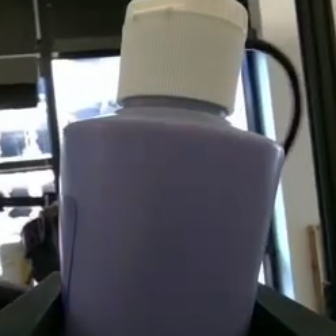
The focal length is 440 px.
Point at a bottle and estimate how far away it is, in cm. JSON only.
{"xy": [162, 239], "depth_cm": 7.7}
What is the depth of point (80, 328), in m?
0.085
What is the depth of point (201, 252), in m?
0.078
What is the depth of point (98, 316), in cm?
8.2
